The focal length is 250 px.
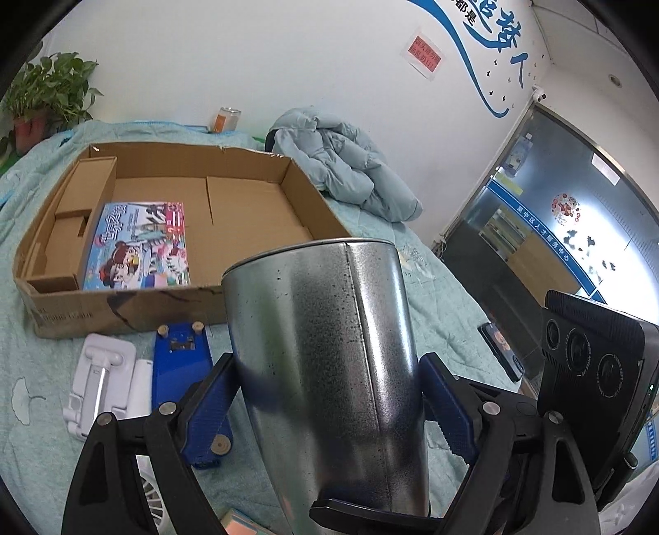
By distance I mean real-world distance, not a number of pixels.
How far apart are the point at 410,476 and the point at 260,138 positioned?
116.4 centimetres

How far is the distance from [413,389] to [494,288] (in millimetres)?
2700

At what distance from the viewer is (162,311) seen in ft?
0.690

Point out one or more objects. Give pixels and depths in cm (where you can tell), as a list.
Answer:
- large shiny metal can (330,354): 8.8 cm
- white phone stand (99,383)
- light-blue jacket (342,165): 62.4 cm
- colourful picture book (140,247): 24.1 cm
- open cardboard box (136,305): 18.6 cm

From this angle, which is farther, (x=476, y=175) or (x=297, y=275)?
(x=476, y=175)

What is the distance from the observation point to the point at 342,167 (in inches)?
24.64

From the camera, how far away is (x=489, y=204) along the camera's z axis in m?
2.142

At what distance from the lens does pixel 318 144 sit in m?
0.603

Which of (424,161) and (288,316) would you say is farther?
(424,161)

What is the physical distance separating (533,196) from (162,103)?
9.285 ft

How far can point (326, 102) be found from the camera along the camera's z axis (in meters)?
0.932

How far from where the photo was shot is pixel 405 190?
0.660m

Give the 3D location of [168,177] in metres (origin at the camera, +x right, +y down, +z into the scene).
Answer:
(-0.333, -0.226, 0.413)

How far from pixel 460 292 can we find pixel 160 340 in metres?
0.675

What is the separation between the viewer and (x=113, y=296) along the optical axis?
0.163m

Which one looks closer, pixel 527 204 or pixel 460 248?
pixel 527 204

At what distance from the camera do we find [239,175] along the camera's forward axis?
496mm

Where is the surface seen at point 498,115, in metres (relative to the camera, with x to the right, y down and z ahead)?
(1.444, -1.453, 1.422)
